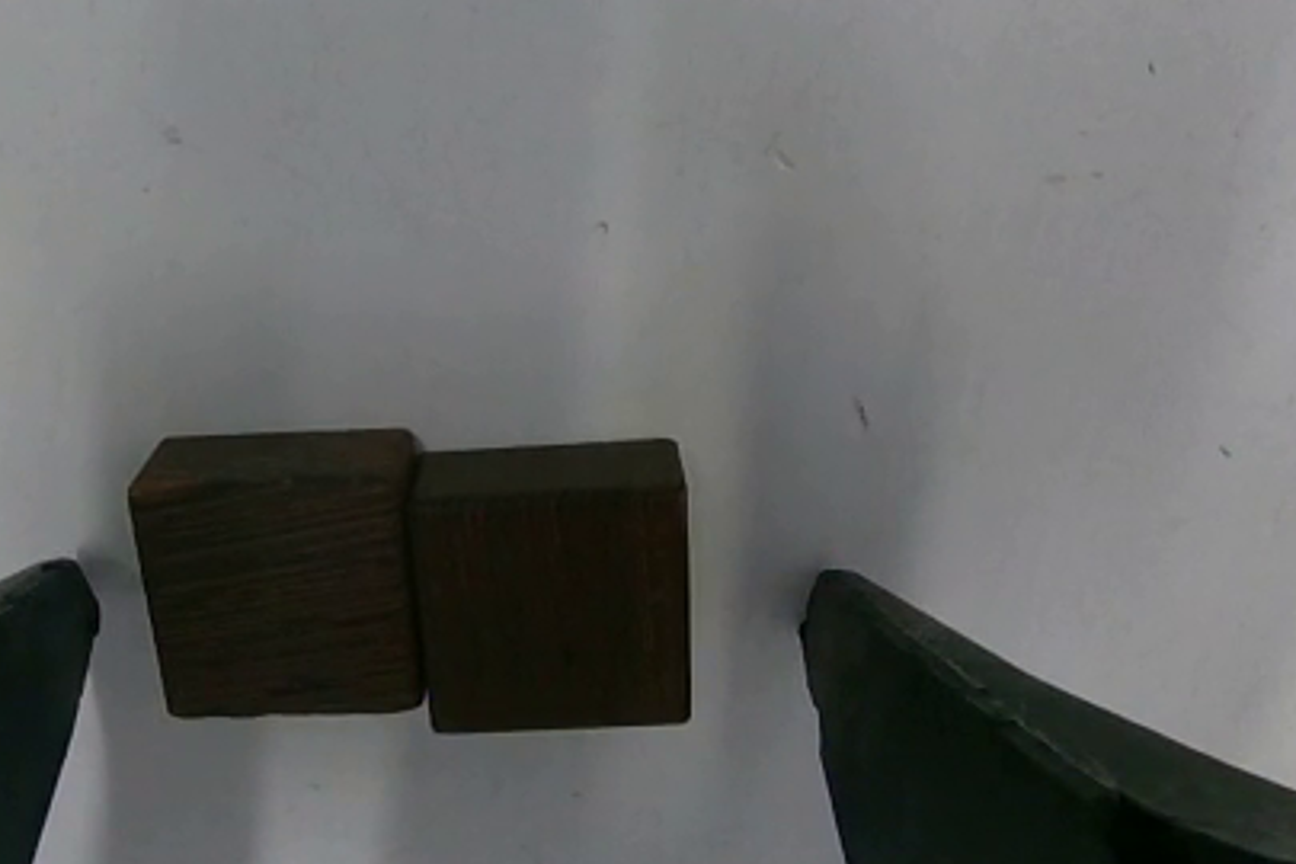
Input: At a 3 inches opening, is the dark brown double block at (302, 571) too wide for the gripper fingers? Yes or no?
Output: no
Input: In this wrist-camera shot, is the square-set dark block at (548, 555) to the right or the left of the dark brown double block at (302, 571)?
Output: right
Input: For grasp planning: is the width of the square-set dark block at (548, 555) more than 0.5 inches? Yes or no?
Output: yes
